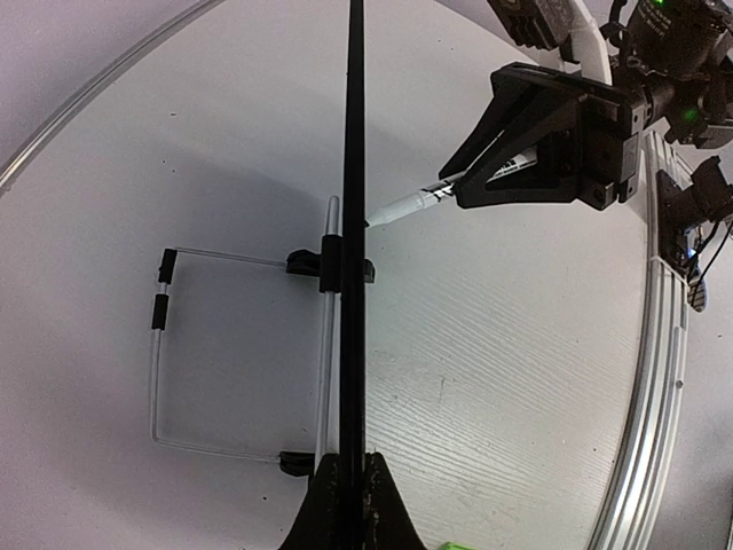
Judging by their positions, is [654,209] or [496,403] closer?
[496,403]

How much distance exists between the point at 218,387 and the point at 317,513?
237mm

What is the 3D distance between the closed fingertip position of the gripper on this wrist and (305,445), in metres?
0.205

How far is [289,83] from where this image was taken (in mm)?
403

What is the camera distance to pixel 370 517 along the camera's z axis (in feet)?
0.211

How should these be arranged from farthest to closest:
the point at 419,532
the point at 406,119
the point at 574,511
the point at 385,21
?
1. the point at 385,21
2. the point at 406,119
3. the point at 574,511
4. the point at 419,532

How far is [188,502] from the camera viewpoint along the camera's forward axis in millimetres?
237

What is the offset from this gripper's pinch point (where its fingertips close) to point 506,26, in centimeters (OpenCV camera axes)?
(7.9, -17.9, 7.5)

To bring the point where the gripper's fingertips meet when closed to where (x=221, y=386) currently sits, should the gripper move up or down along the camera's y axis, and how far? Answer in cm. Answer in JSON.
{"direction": "down", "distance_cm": 3.9}

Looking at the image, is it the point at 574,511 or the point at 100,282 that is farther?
the point at 574,511

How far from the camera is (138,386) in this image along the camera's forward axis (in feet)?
0.850

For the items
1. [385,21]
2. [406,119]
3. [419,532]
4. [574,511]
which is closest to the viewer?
[419,532]

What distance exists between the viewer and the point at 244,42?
415mm

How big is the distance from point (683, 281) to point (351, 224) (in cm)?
61.6

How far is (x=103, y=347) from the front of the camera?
10.28 inches

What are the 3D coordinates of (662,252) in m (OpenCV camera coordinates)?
(0.455, -0.023, 0.458)

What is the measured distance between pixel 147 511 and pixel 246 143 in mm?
338

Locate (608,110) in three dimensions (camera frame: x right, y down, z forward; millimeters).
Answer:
(132, -83, 164)

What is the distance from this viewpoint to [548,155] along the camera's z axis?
198 millimetres

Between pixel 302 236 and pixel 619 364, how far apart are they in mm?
385

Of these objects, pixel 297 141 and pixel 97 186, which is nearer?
pixel 97 186

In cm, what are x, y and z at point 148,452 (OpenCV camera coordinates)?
(-15.8, 13.9, 24.3)

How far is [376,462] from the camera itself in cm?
8.5

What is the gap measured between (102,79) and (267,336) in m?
0.363

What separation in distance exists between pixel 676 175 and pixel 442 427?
678mm

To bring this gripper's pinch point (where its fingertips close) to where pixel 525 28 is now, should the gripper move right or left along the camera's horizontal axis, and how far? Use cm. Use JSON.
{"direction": "right", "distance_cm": 8.3}

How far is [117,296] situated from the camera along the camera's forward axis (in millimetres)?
279
